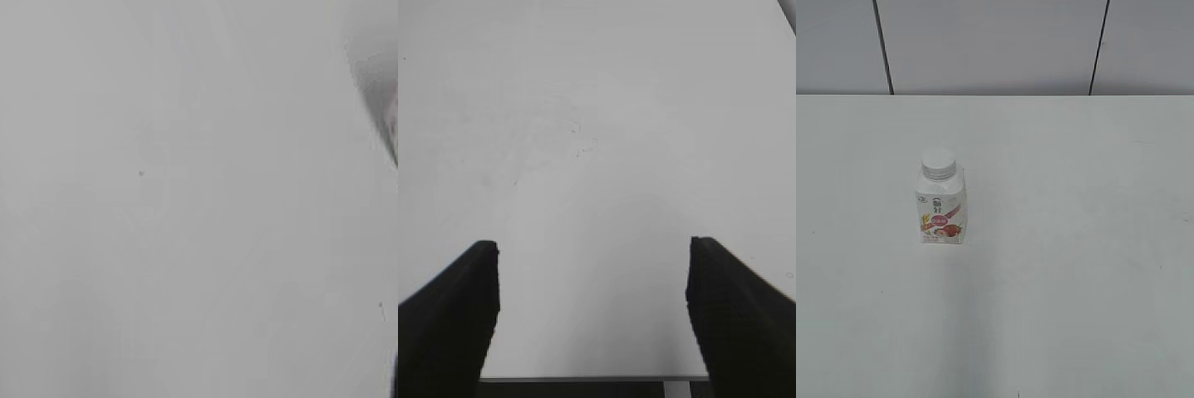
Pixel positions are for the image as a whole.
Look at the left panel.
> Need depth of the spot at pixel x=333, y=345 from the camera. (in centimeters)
36.9 centimetres.
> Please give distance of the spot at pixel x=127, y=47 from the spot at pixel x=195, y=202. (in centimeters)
11.5 centimetres.
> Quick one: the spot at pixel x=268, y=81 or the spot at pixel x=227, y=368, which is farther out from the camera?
The spot at pixel x=268, y=81.
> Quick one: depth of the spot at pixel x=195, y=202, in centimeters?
41.2 centimetres.
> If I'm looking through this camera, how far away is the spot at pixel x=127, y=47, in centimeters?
47.9 centimetres.
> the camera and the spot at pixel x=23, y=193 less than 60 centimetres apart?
Yes.
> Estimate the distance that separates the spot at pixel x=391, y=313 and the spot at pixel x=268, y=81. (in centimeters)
15.0 centimetres.
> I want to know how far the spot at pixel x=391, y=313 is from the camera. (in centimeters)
38.1 centimetres.
